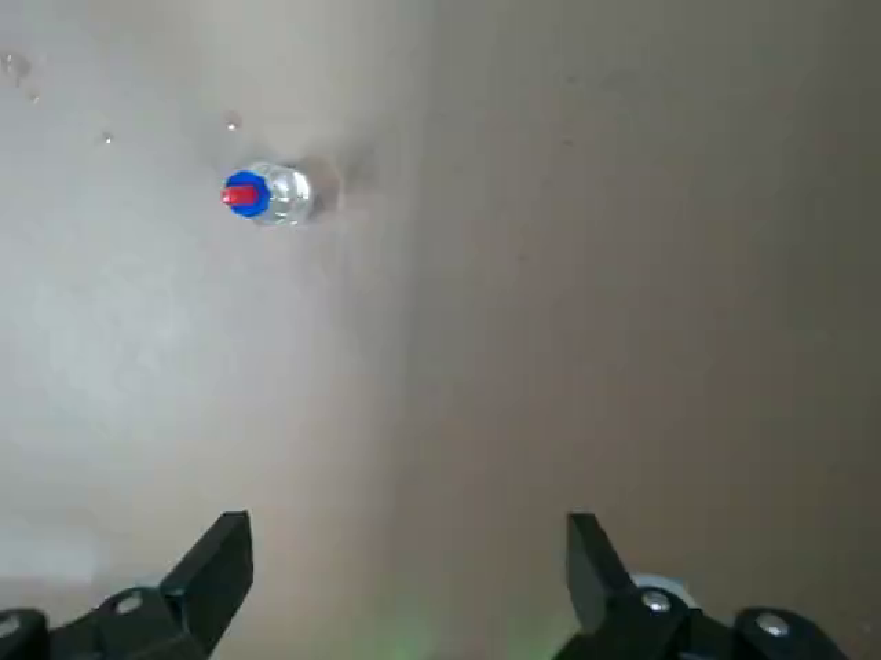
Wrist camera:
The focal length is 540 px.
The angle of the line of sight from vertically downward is 13°.
